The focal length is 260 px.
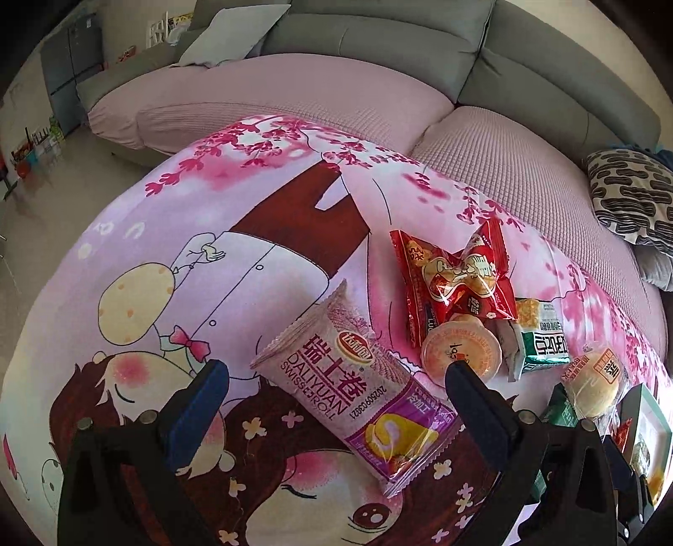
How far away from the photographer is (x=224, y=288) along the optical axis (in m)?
0.14

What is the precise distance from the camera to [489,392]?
75mm

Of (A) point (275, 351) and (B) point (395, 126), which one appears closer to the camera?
(A) point (275, 351)

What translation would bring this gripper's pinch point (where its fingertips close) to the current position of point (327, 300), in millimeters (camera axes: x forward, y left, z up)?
(1, 4, 29)

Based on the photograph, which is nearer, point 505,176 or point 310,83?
point 505,176

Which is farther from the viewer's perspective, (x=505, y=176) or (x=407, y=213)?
(x=505, y=176)

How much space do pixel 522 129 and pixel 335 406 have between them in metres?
0.78

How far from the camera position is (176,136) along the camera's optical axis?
0.44m

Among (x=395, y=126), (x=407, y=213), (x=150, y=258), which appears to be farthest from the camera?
(x=395, y=126)

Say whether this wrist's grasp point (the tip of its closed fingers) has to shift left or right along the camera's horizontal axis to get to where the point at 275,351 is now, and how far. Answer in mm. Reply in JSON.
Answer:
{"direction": "left", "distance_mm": 28}

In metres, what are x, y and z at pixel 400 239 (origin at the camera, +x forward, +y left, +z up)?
(0.162, -0.042, 0.032)

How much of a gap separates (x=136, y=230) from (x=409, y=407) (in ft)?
0.74

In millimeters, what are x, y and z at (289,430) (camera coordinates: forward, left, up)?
(122, 25, -76)

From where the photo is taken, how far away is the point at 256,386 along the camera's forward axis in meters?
0.13

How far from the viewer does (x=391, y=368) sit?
106mm

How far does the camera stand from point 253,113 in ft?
1.13

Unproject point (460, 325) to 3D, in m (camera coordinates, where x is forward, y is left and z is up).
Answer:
(0.125, -0.066, -0.019)

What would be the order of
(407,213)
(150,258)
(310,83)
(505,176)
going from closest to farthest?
(150,258) → (407,213) → (505,176) → (310,83)

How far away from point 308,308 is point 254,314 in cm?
3.1

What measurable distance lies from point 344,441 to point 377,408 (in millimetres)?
23

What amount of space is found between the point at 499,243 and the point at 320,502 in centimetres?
19.5

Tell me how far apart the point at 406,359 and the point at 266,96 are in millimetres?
484

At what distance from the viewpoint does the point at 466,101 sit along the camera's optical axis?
0.56 m

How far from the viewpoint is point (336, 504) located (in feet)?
0.34

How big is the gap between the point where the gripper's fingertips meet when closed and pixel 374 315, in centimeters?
3.8

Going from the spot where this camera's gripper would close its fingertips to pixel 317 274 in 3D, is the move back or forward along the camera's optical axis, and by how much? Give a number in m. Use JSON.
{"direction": "forward", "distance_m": 0.028}

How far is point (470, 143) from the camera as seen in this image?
1.080 ft
